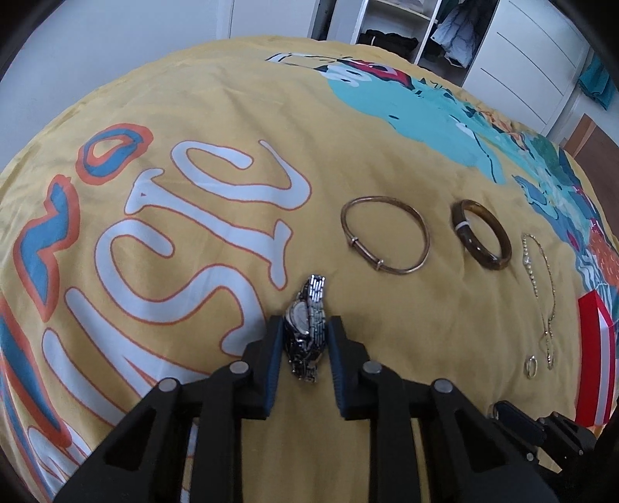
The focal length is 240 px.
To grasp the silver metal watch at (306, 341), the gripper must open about 1.8 cm.
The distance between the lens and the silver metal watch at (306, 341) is 10.3 cm.
